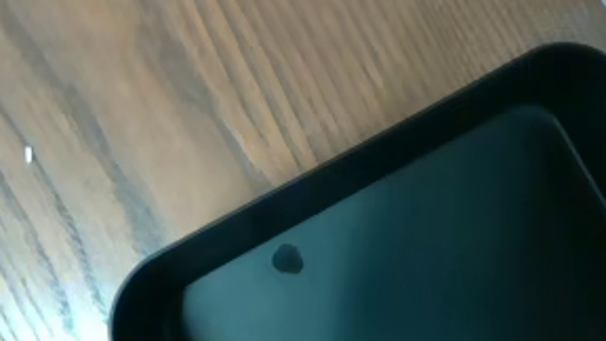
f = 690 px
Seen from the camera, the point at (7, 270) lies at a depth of 25 cm.
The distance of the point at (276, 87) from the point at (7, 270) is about 12 cm.
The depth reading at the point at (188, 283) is 24 cm.
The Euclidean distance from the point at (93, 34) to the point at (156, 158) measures 5 cm.
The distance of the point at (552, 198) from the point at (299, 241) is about 10 cm.
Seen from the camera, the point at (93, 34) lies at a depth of 27 cm.
